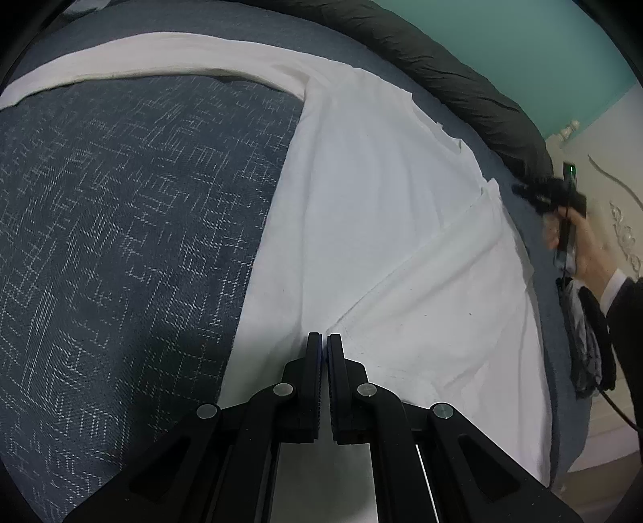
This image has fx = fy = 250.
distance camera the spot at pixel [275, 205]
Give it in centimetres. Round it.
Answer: 15 centimetres
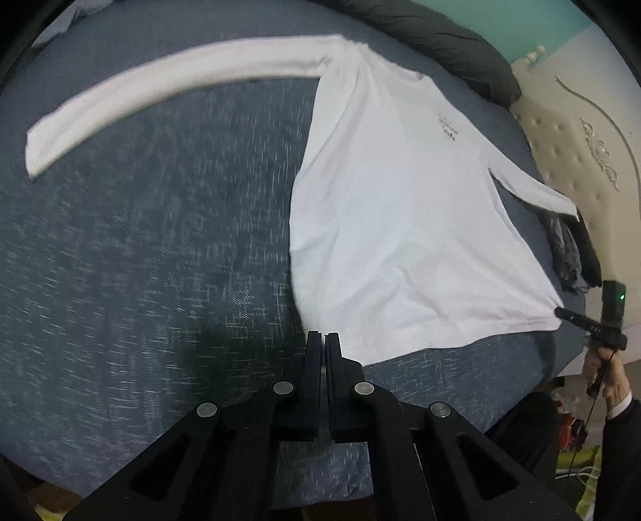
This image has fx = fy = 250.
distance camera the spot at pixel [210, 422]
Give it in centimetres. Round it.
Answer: 6 centimetres
